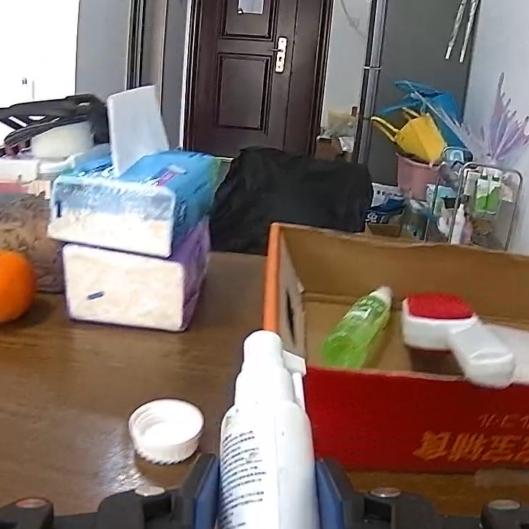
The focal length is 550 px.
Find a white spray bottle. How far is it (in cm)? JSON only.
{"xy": [266, 476], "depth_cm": 13.3}
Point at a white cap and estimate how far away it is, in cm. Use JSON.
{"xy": [167, 428], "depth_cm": 30.5}
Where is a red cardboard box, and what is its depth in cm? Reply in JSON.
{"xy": [477, 425], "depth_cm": 28.5}
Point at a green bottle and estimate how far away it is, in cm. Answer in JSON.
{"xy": [361, 330], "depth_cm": 39.7}
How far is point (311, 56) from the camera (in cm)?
413.4
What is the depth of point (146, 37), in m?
3.450
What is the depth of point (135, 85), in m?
3.338
